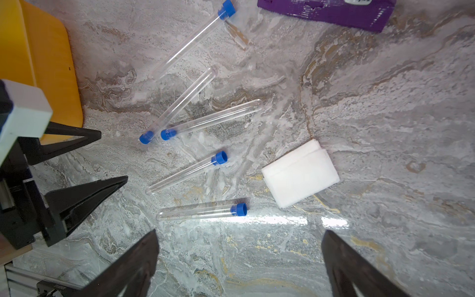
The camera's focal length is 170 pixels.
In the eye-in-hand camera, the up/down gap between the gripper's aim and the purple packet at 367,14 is 12.2 cm up.
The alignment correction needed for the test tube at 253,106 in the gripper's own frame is 1.8 cm to the right and 3.4 cm up.
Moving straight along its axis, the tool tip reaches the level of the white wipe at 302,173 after 10.0 cm.
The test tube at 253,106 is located 15.3 cm from the end effector's fingertips.
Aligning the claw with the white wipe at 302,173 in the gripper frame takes 7.6 cm to the right and 2.8 cm down.
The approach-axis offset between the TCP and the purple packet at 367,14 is 13.7 cm.
